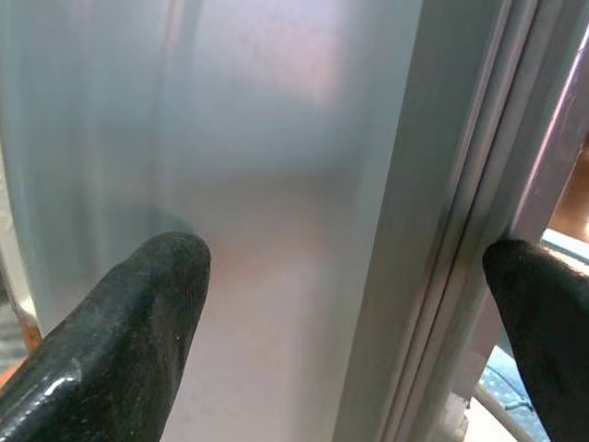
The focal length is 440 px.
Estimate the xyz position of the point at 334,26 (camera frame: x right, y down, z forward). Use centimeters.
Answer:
(0.8, -4.1, 9.3)

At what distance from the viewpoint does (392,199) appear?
100mm

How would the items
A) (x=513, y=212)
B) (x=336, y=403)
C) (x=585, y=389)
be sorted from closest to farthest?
(x=585, y=389), (x=513, y=212), (x=336, y=403)

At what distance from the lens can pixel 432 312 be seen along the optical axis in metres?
0.107

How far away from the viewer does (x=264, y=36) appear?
96 mm

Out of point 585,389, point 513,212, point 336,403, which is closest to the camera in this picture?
point 585,389

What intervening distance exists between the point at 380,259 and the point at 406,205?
0.61 inches

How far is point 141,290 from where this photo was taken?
6.8 cm

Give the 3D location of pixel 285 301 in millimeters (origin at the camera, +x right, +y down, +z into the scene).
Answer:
(-3, 23, 124)

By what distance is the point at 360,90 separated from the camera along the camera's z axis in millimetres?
95

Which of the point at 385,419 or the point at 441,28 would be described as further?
the point at 385,419

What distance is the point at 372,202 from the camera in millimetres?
106

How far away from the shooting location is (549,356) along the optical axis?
7.4 cm

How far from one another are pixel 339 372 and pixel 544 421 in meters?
0.062

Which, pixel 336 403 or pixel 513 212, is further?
pixel 336 403

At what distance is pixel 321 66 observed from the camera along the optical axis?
95 millimetres

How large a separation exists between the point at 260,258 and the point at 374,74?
2.12 inches

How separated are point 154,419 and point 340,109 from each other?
2.77 inches

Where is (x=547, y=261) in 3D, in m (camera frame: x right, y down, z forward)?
(0.047, 0.008, 0.079)

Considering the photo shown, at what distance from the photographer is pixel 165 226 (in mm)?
115

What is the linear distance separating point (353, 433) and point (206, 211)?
0.269 ft

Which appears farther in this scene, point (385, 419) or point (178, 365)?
point (385, 419)
